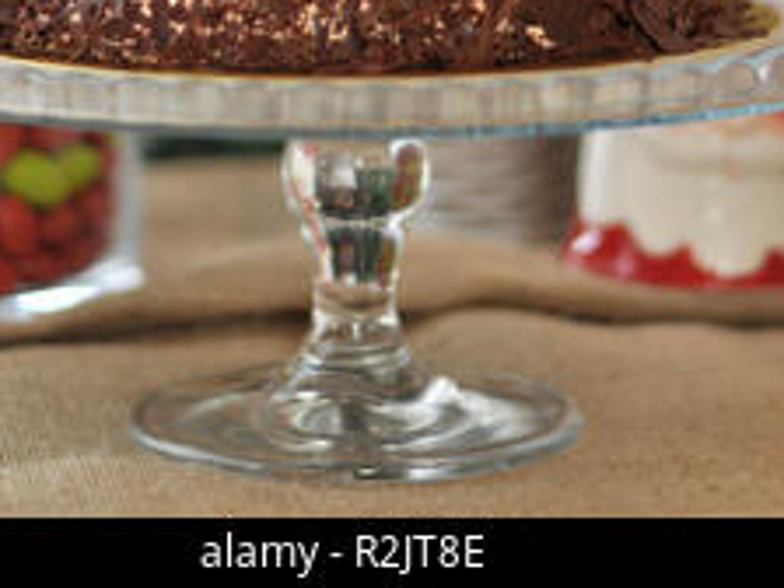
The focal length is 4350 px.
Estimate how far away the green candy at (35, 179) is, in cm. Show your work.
Opposite edges: (2, 179), (67, 179)
Actual span: about 2.1 cm
Span in pixels = 67 - 2 = 65 px
Distance = focal length * actual span / span in pixels = 4350 * 2.1 / 65 = 140.5 cm
